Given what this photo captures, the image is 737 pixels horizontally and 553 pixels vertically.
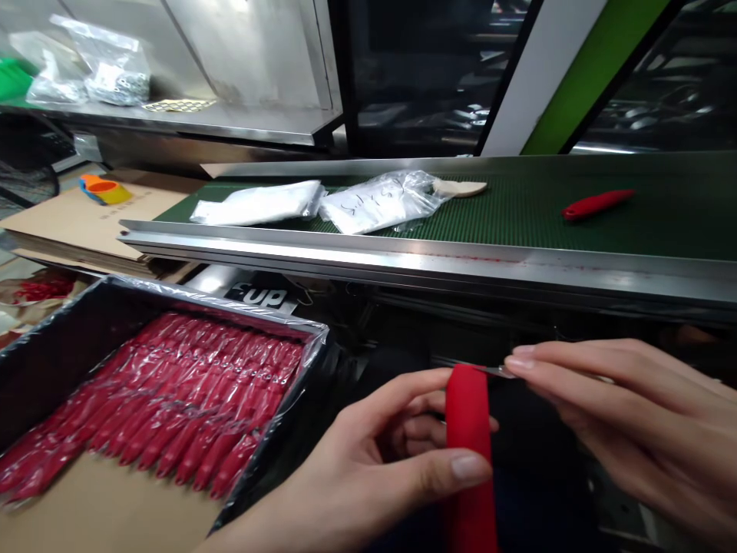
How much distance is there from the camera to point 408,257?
1.191ft

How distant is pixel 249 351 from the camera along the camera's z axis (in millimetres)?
564

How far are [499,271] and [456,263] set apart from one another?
58 mm

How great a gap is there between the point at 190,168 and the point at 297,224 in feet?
2.398

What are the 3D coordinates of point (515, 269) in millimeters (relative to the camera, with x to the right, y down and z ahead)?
(199, -13, 321)

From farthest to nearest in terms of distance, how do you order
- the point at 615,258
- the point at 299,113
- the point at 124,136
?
the point at 124,136, the point at 299,113, the point at 615,258

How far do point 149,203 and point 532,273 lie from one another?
3.581 feet

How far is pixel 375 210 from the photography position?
45.6 cm

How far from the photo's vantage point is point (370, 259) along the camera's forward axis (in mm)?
376

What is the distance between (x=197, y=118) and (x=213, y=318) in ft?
2.168

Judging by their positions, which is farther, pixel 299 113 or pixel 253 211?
pixel 299 113

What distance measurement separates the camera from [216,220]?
50.8 cm

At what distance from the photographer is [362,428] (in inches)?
5.32

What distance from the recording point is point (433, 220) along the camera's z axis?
16.88 inches

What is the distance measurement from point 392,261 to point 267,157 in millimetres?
659

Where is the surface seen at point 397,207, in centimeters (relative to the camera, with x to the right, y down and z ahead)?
(5.5, -17.1, 45.1)

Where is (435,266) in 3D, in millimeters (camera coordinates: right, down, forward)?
(97, -19, 343)

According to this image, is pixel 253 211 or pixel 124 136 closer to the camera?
pixel 253 211

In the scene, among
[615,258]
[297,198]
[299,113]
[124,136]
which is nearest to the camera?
[615,258]

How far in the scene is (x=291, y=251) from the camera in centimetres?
45.7

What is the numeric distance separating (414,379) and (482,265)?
0.252m

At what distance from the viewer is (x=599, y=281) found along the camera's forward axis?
290 mm
